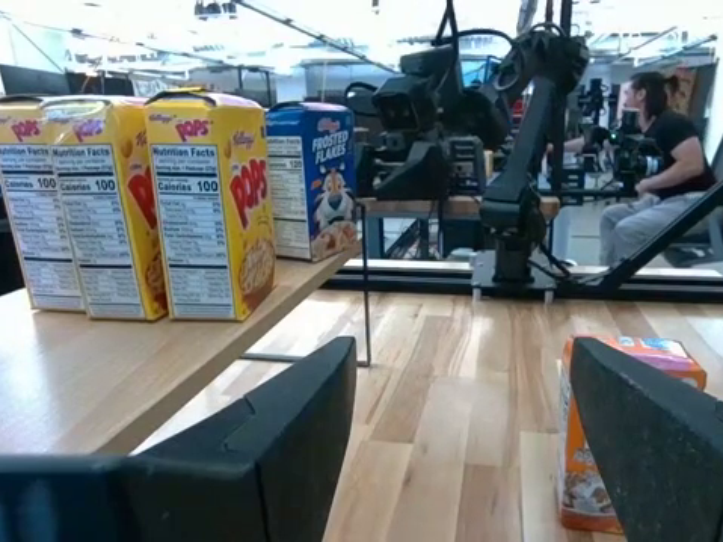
What is the remaining forward travel for the fingers to reach the yellow cereal box at (95, 123)?
1: 16.6 cm 2: 28.2 cm 3: 9.8 cm 4: 48.0 cm
1
How much must you move, and which ways, to put your fingers on the blue cereal box at (310, 138)?
1: left by 10.2 cm, then up by 2.6 cm, then forward by 30.0 cm 2: left by 10.2 cm, then down by 2.6 cm, then forward by 30.0 cm 3: right by 10.2 cm, then up by 2.6 cm, then forward by 30.0 cm 4: right by 10.2 cm, then down by 2.6 cm, then forward by 30.0 cm
1
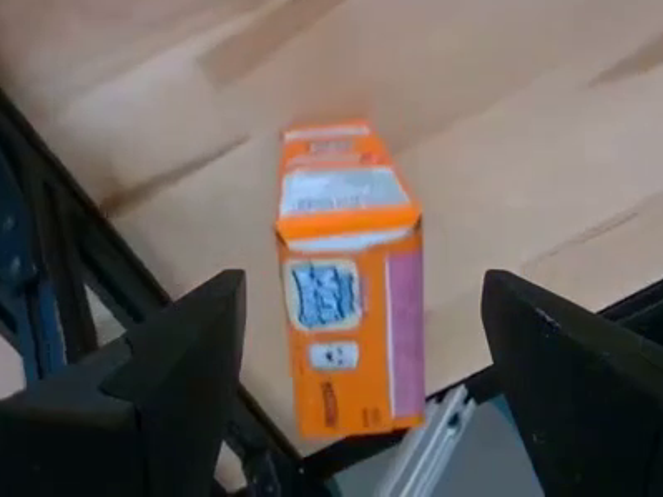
What is the remaining forward travel for the fingers to reach the frontmost orange box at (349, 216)?
1: 2.9 cm 2: 4.6 cm
2
